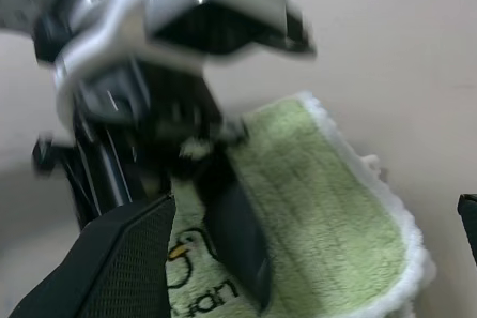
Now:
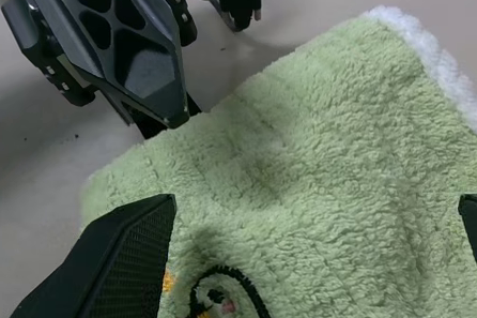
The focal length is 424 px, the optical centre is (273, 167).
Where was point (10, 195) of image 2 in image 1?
[39, 215]
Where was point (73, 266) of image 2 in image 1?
on the gripper
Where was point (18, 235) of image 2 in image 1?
[50, 244]
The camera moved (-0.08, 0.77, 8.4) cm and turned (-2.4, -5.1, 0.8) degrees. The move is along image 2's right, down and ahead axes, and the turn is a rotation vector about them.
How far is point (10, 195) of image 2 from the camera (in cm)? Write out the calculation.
Same point in image 1: (39, 215)
Lens distortion: small
Corrected for the turn = (39, 215) rotated by (2.4, 5.1, -0.8) degrees = (87, 198)
Shift in x = 87 − 10 = 77 px
Pixels from centre = 87 − 273 = -186 px
Depth = (focal length × move right − pixels from centre × move ahead) / shift = (424 × (-0.08) − (-186) × 8.4) / 77 = (-33.92 − (-1562.4)) / 77 = 1528.48 / 77 = 19.9 cm
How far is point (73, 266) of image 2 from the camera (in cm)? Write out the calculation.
Same point in image 1: it moves with the camera, so can't triangulate
Estimated depth ≈ 6.5 cm
